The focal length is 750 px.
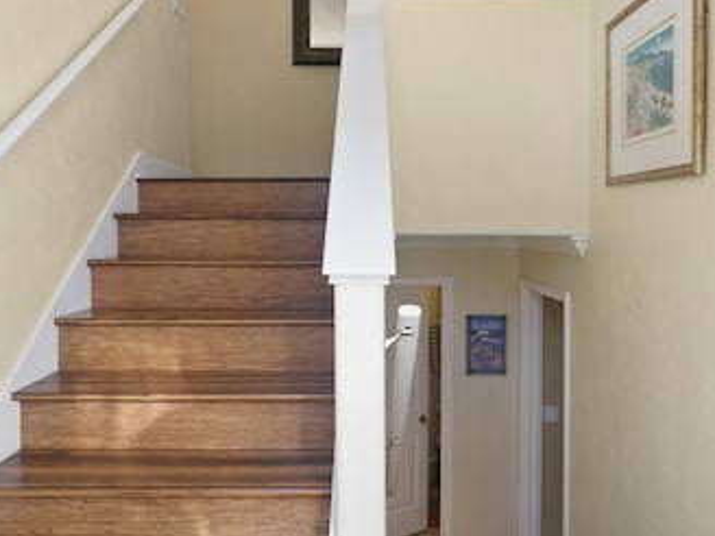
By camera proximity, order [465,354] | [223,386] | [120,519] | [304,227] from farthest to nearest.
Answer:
[465,354] > [304,227] > [223,386] > [120,519]

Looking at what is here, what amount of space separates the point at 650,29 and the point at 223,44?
3.26 m

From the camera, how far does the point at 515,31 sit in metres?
3.03

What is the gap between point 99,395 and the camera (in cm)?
204

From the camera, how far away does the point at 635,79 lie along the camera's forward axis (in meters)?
2.40

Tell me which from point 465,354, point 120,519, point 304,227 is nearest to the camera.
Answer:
point 120,519

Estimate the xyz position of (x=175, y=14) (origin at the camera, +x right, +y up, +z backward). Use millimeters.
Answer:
(-896, 1255, -3628)

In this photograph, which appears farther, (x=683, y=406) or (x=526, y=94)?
(x=526, y=94)

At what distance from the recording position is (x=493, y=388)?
5.09 meters

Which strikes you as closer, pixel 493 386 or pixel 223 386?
pixel 223 386

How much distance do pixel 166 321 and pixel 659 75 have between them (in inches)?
64.4

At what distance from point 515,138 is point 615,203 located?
576 mm

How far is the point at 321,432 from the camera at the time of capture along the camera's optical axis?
205 cm

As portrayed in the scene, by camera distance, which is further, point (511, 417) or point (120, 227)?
point (511, 417)

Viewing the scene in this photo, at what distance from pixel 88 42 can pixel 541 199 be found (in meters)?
1.84

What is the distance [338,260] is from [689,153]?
1.07 metres

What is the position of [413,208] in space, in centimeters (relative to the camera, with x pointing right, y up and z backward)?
(23, 26, -314)

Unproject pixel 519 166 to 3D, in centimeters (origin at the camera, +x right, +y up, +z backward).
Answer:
(68, 43, -309)

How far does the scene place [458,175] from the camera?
123 inches

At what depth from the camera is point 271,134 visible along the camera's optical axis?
4887 millimetres

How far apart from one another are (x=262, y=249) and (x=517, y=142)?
3.79 ft

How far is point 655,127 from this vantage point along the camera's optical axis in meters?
2.21

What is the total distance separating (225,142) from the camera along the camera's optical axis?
193 inches
